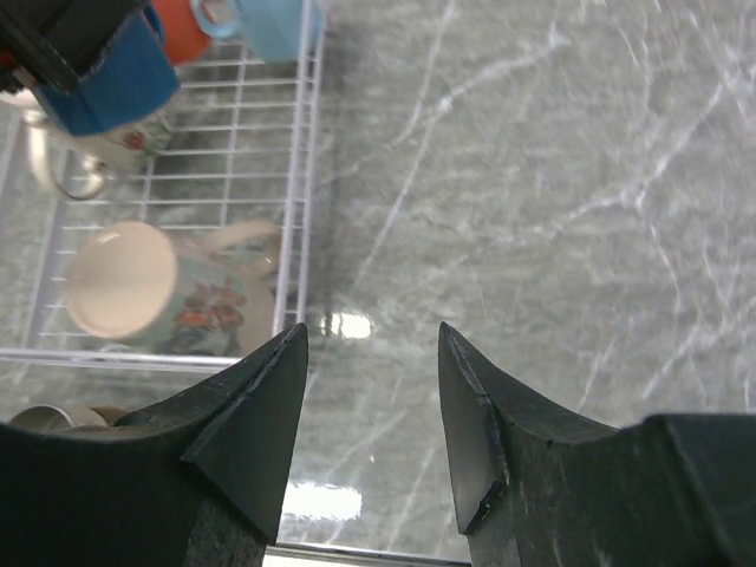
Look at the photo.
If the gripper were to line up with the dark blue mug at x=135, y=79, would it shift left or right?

left

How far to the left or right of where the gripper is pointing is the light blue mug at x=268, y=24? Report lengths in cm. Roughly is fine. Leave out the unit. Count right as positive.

-11

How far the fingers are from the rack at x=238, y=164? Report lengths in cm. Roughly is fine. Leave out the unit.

41

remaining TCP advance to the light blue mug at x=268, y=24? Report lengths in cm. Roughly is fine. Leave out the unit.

37

